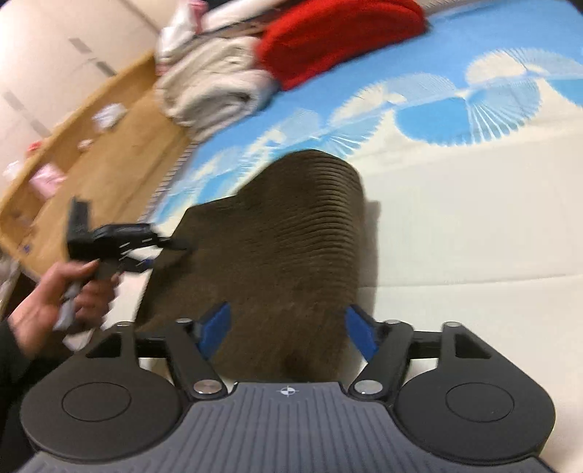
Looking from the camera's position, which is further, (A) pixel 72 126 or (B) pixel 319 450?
(A) pixel 72 126

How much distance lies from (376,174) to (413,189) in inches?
2.95

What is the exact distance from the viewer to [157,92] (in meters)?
1.143

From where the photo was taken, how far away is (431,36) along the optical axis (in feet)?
1.846

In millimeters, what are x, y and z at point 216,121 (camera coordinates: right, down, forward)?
(-326, -564, 1152)

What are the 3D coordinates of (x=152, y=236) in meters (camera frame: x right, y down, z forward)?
(-0.197, -0.011, 0.367)

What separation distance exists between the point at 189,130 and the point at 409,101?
115.8 centimetres

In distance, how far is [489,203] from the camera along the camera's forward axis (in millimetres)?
243

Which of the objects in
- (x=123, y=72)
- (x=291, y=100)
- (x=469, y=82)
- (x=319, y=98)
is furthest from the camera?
(x=123, y=72)

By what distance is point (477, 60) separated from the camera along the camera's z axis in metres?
0.381

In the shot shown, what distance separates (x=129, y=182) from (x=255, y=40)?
85.0 centimetres

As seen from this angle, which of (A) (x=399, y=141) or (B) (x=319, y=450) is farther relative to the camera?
(A) (x=399, y=141)

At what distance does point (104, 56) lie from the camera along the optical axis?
1.013 meters

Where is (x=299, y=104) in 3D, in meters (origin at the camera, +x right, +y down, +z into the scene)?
(0.036, -0.423, 0.762)

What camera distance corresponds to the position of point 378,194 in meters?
0.365

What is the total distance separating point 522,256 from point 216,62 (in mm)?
1197

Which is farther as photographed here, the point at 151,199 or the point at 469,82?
the point at 151,199

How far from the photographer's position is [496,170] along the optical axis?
0.254 m

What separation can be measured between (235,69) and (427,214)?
0.995 m

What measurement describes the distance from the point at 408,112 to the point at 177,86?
44.37 inches

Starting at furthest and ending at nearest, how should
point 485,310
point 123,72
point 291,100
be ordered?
point 123,72 → point 291,100 → point 485,310

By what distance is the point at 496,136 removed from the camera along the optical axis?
0.276m

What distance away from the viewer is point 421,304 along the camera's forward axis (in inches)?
9.57
